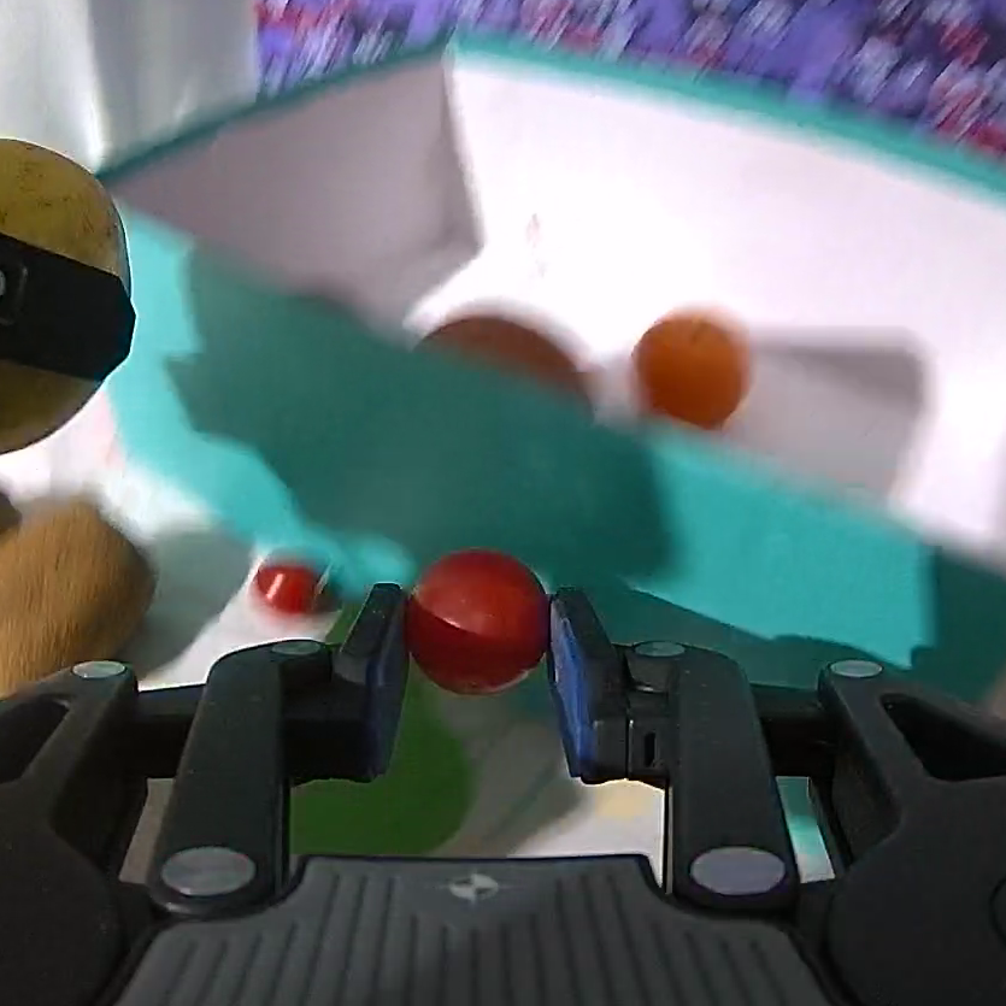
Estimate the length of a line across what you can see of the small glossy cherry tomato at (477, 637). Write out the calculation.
Real size ≈ 2.0 cm
Edges: (477, 552), (477, 694)
Apparent size = 694 - 552 = 142 px
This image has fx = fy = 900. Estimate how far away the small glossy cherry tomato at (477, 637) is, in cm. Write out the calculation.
Depth = focal length · real size / apparent size = 900 · 2.0 / 142 = 12.7 cm
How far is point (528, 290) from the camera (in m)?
0.41
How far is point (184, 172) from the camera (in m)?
0.30
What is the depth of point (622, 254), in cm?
39.4
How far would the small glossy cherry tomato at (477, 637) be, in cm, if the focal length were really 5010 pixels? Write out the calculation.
Depth = focal length · real size / apparent size = 5010 · 2.0 / 142 = 70.6 cm
